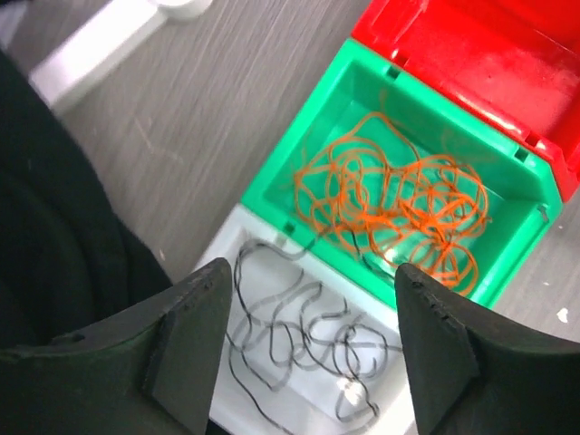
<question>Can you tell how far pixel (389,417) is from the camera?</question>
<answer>26 centimeters</answer>
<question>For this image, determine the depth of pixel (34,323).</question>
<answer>25 centimeters</answer>
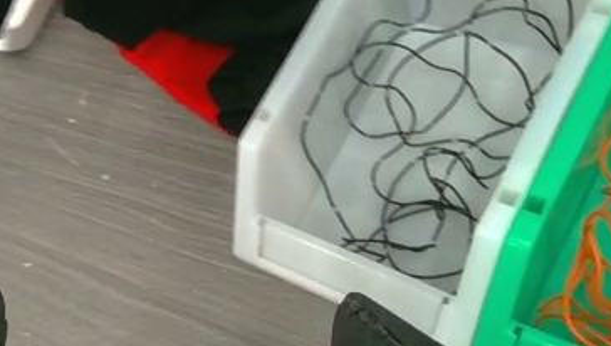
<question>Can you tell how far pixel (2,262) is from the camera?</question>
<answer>44 centimeters</answer>
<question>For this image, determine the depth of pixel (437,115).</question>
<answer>39 centimeters</answer>
